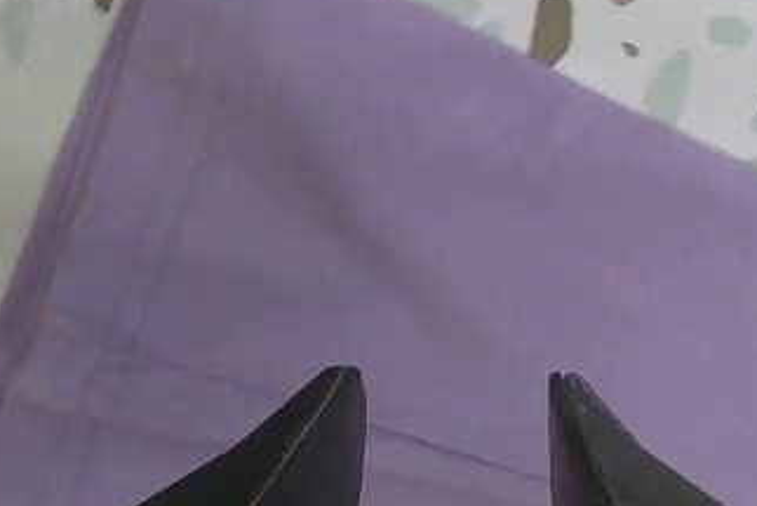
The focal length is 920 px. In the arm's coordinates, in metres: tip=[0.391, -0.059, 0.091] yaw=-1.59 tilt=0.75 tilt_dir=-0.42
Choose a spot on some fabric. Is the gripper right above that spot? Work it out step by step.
Fabric: at (309, 175)
Going straight down, the gripper lands at: (353, 286)
Error right in the picture ≈ -0.010 m
Error up in the picture ≈ 0.028 m
Picture right, in the arm's axes = (cos(yaw), sin(yaw)) = (cos(-1.59), sin(-1.59)) = (-0.019, -1.000)
Picture up, in the arm's axes = (-sin(yaw), cos(yaw)) = (1.000, -0.019)
Move = error right × picture right + error up × picture up = -0.010 × (-0.019, -1.000) + 0.028 × (1.000, -0.019) = (0.028, 0.009) m
Goal = tip + move = (0.391, -0.059) + (0.028, 0.009) = (0.419, -0.050) m
Distance to move = √(0.028² + 0.009²) = 0.029 m
Lined up (within 0.02 m)? 0.029 ≥ 0.02, so no
